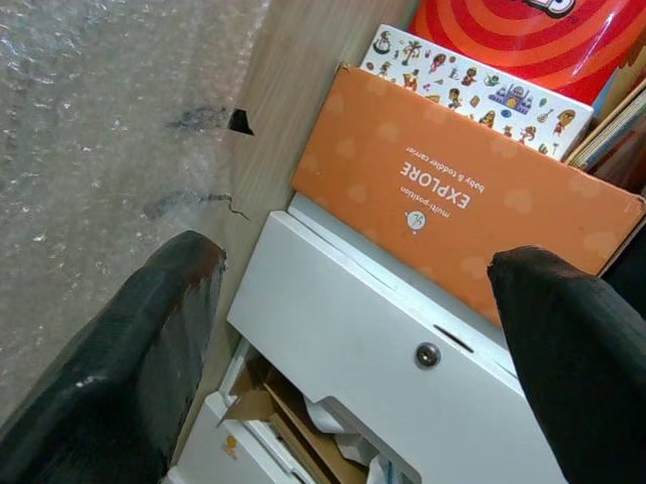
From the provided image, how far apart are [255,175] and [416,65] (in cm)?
18.4

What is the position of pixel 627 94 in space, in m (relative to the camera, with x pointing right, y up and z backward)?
(0.261, 0.125, -0.355)

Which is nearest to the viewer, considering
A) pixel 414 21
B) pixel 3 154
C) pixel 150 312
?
pixel 150 312

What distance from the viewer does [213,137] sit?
274 millimetres

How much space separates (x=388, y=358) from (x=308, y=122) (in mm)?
241

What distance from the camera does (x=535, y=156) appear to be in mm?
318

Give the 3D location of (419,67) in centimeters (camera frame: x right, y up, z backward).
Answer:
(8.9, 16.2, -38.4)

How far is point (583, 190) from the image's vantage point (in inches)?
12.01

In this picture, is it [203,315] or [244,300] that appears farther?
[244,300]

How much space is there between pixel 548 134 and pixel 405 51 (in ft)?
0.495

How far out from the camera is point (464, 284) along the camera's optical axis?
35.2 cm

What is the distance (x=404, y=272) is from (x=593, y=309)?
322 millimetres

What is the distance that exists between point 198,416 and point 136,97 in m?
0.464

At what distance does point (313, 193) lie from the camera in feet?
1.373

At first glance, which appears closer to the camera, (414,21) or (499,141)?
(499,141)

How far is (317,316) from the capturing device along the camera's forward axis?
415 millimetres

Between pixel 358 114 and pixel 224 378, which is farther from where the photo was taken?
pixel 224 378

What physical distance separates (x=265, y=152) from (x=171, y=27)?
0.173 m

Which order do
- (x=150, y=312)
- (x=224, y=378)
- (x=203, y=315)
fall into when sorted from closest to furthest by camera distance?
1. (x=150, y=312)
2. (x=203, y=315)
3. (x=224, y=378)

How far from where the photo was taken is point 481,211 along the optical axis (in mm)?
339

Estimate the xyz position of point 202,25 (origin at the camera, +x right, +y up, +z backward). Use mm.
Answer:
(-68, 118, -225)

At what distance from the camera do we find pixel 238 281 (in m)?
0.468

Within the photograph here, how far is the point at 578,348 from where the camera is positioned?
2.71 inches
